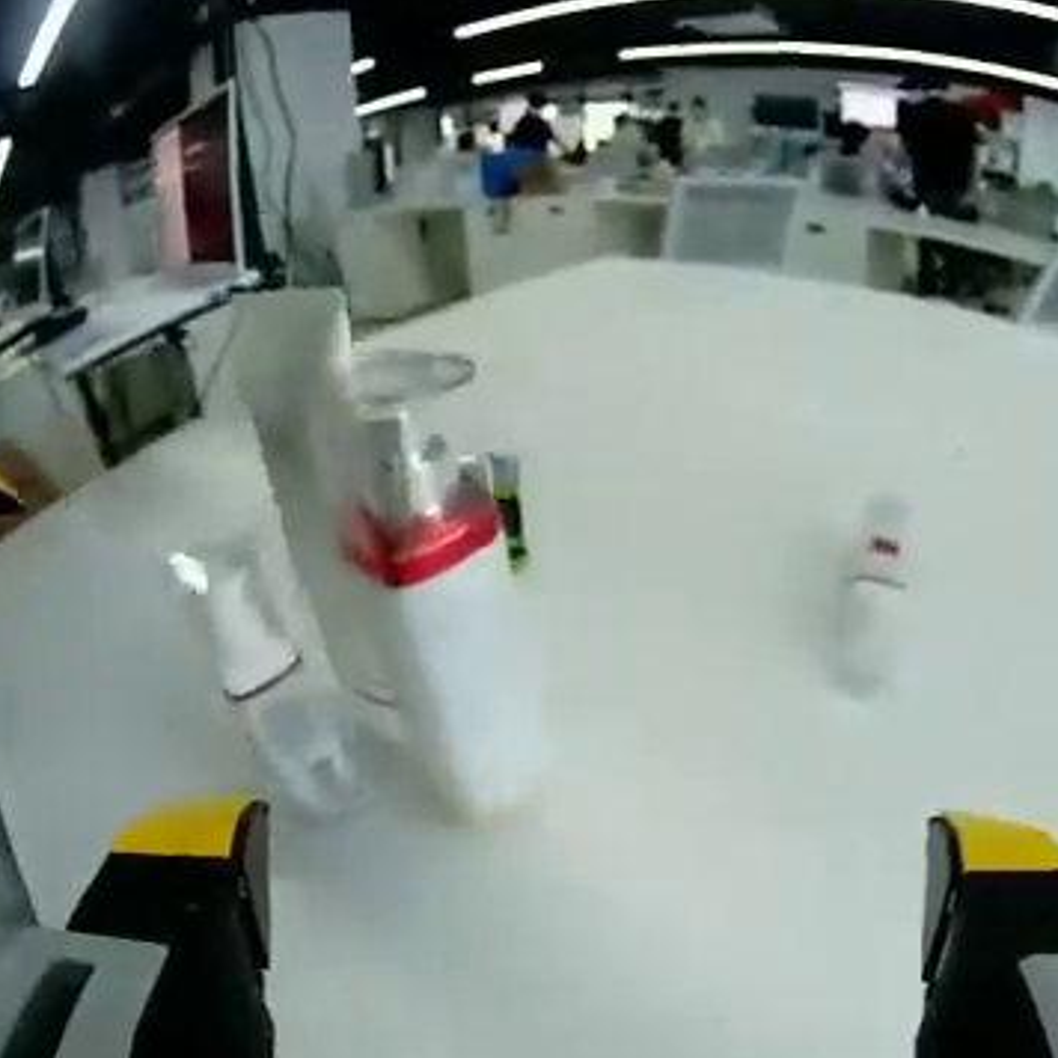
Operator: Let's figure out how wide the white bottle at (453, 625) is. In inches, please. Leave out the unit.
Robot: 1.7
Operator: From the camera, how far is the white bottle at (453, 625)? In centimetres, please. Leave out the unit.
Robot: 16.6
